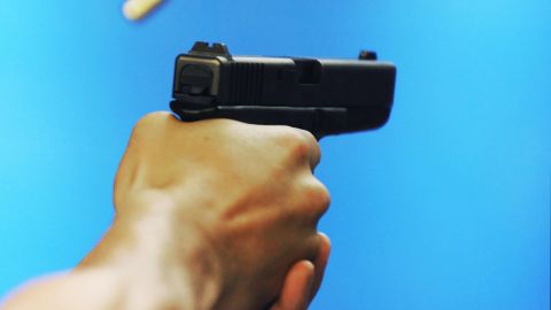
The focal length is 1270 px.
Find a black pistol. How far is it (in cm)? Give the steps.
Pixel: (282, 91)
Endpoints: (175, 82), (393, 98)
Size in the image = sqrt((393 - 175)**2 + (98 - 82)**2) = 219 px
True size ~ 15.5 cm
Depth = focal length * true size / size in the image = 1270 * 15.5 / 219 = 89.9 cm
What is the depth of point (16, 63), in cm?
117.7
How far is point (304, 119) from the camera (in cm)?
91.8
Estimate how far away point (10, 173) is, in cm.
118.5
